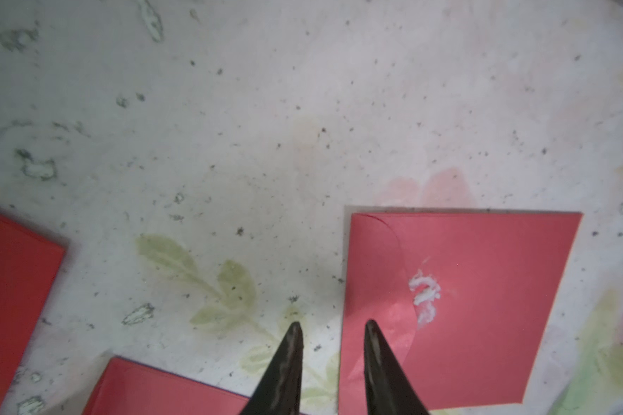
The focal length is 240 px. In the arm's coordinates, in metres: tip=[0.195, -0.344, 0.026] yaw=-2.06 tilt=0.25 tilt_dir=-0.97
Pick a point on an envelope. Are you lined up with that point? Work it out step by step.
Envelope: pixel (477, 307)
Going straight down, the gripper lands at: (330, 307)
Offset right in the picture: about 0.073 m
Offset up in the picture: about -0.004 m
Picture right, in the arm's axes = (cos(yaw), sin(yaw)) = (cos(-2.06), sin(-2.06)) = (-0.470, -0.883)
Picture up, in the arm's axes = (-sin(yaw), cos(yaw)) = (0.883, -0.470)
Move = offset right * picture right + offset up * picture up = 0.073 * (-0.470, -0.883) + (-0.004) * (0.883, -0.470) = (-0.038, -0.063) m
Target = tip + move = (0.195, -0.344) + (-0.038, -0.063) = (0.157, -0.407) m
Distance to move = sqrt((-0.038)^2 + (-0.063)^2) = 0.074 m
Lined up (within 0.02 m)? 0.074 >= 0.02, so no
